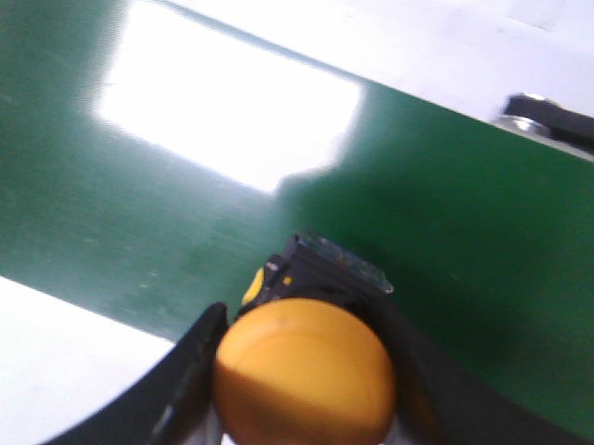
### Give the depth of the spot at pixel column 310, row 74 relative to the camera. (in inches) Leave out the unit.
8.2

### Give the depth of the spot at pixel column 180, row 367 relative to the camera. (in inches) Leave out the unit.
3.2

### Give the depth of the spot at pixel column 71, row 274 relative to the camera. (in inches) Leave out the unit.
8.7

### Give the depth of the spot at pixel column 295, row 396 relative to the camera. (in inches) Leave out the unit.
3.2

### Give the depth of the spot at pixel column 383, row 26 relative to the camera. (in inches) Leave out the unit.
10.8

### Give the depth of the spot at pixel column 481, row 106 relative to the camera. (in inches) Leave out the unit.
10.8

